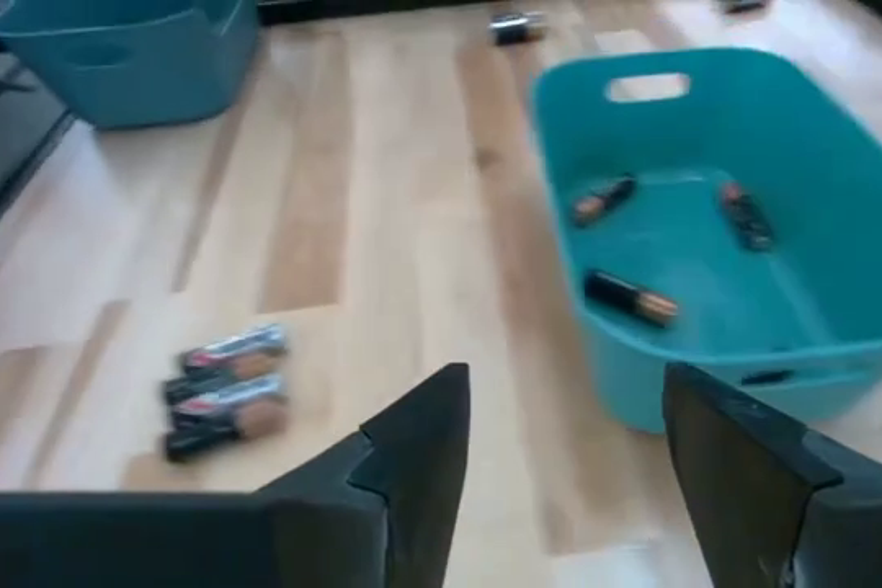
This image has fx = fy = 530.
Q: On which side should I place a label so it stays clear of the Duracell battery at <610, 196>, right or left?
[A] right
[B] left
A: B
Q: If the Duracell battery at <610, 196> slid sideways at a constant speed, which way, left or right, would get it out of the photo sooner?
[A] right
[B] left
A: A
